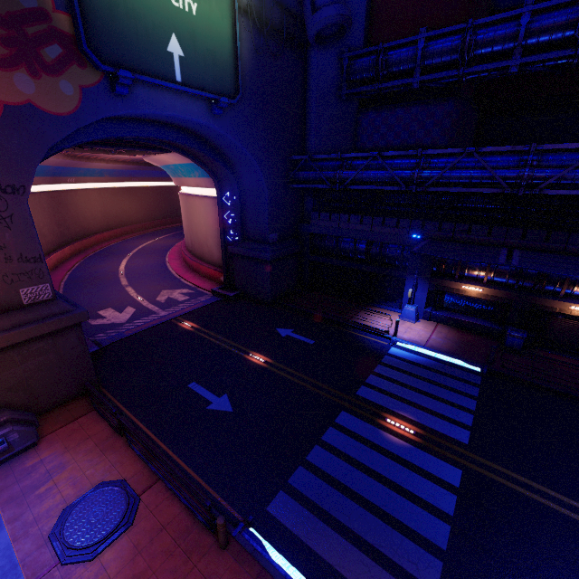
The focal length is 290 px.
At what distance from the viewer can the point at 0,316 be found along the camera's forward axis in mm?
10531

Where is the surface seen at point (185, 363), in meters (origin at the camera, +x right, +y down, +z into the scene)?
(-5.59, 3.98, 15.61)

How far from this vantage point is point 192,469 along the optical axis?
32.6 feet

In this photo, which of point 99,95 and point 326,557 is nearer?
point 326,557

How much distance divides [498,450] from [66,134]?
20.0m

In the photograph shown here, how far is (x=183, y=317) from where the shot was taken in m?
20.6

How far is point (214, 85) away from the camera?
48.2 ft

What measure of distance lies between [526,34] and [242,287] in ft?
74.6

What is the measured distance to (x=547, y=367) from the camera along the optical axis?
49.4 feet

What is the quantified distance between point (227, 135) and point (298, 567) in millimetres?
19011

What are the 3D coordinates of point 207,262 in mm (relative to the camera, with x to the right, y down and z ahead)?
(-8078, -2633, 28562)

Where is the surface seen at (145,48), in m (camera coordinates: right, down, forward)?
(-5.90, -9.86, 11.84)

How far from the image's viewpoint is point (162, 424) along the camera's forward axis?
11.7 meters

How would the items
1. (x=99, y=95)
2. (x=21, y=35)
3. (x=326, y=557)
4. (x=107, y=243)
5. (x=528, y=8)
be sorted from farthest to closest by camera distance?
(x=107, y=243) > (x=528, y=8) > (x=99, y=95) > (x=21, y=35) > (x=326, y=557)

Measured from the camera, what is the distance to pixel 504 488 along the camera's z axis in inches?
368

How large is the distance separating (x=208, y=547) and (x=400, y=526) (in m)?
5.39

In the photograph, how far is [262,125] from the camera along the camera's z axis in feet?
61.3

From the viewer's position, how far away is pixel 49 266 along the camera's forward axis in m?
30.2

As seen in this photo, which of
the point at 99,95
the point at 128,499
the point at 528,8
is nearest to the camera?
the point at 128,499

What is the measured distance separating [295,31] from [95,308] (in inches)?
937

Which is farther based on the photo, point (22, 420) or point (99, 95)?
point (99, 95)

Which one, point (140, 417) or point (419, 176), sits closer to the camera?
point (140, 417)

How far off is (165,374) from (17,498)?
657cm
